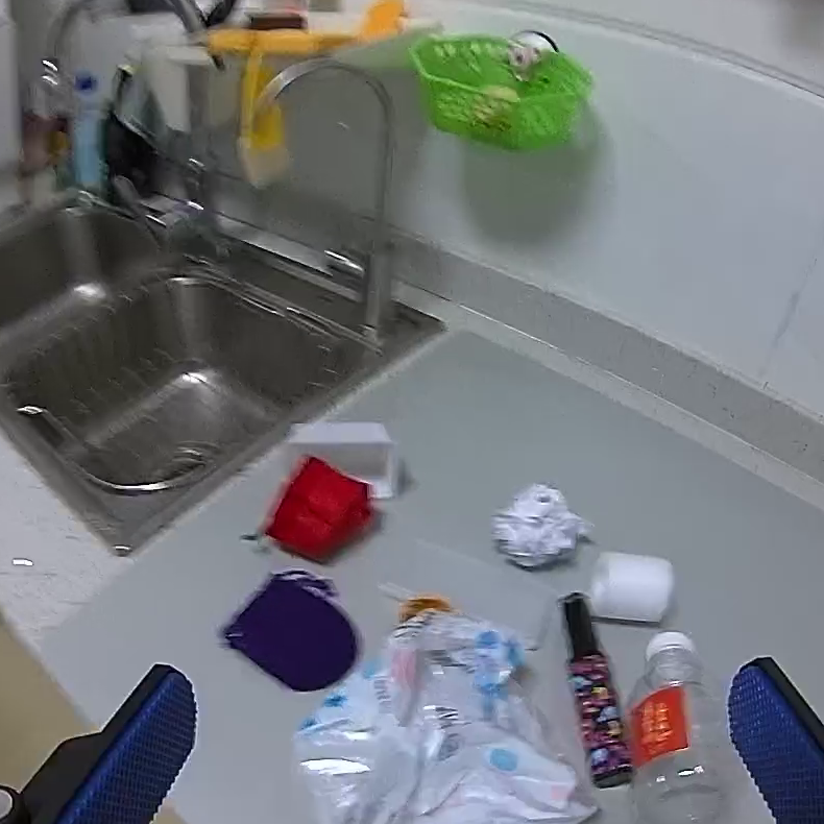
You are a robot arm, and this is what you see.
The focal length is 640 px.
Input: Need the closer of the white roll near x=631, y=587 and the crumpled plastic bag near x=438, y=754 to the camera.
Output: the crumpled plastic bag
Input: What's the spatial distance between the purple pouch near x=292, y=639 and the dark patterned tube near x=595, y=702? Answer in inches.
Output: 7 inches
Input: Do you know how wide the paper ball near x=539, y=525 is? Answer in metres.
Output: 0.06 metres
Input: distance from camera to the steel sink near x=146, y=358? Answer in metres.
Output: 0.71 metres
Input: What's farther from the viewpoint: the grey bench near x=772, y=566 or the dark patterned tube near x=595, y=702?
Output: the grey bench
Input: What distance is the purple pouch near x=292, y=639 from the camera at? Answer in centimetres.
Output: 37 centimetres
